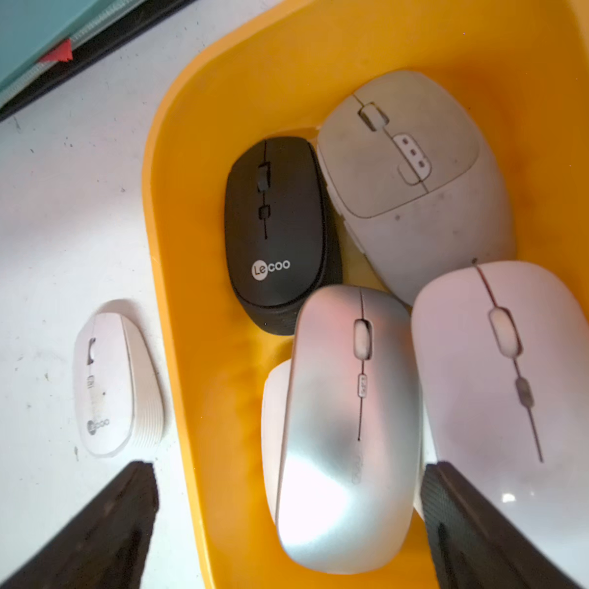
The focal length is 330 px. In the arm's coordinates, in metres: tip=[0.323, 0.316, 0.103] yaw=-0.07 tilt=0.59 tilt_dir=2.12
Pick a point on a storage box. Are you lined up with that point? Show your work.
Storage box: at (519, 58)
Spot straight below the gripper: (334, 429)
Error right in the image ≈ 0.066 m
Error up in the image ≈ 0.134 m
Image right, in the arm's axes = (cos(yaw), sin(yaw)) = (cos(-0.07), sin(-0.07)) = (0.998, -0.070)
Image up, in the arm's axes = (-sin(yaw), cos(yaw)) = (0.070, 0.998)
Move = error right × image right + error up × image up = 0.066 × (0.998, -0.070) + 0.134 × (0.070, 0.998) = (0.075, 0.129) m
Goal = tip + move = (0.323, 0.316) + (0.075, 0.129) = (0.398, 0.445) m
Distance to move = √(0.075² + 0.129²) = 0.149 m
Lined up (within 0.02 m)? 0.149 ≥ 0.02, so no
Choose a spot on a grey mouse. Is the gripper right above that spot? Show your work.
Grey mouse: at (348, 475)
Spot straight below the gripper: (334, 429)
Error right in the image ≈ 0.005 m
Error up in the image ≈ -0.017 m
Image right, in the arm's axes = (cos(yaw), sin(yaw)) = (cos(-0.07), sin(-0.07)) = (0.998, -0.070)
Image up, in the arm's axes = (-sin(yaw), cos(yaw)) = (0.070, 0.998)
Move = error right × image right + error up × image up = 0.005 × (0.998, -0.070) + (-0.017) × (0.070, 0.998) = (0.004, -0.017) m
Goal = tip + move = (0.323, 0.316) + (0.004, -0.017) = (0.327, 0.299) m
Distance to move = √(0.004² + (-0.017)²) = 0.017 m
Lined up (within 0.02 m)? 0.017 < 0.02, so yes
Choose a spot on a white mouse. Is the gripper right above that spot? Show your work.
White mouse: at (522, 401)
Spot straight below the gripper: (334, 429)
Error right in the image ≈ 0.064 m
Error up in the image ≈ 0.019 m
Image right, in the arm's axes = (cos(yaw), sin(yaw)) = (cos(-0.07), sin(-0.07)) = (0.998, -0.070)
Image up, in the arm's axes = (-sin(yaw), cos(yaw)) = (0.070, 0.998)
Move = error right × image right + error up × image up = 0.064 × (0.998, -0.070) + 0.019 × (0.070, 0.998) = (0.065, 0.014) m
Goal = tip + move = (0.323, 0.316) + (0.065, 0.014) = (0.388, 0.330) m
Distance to move = √(0.065² + 0.014²) = 0.066 m
Lined up (within 0.02 m)? 0.066 ≥ 0.02, so no
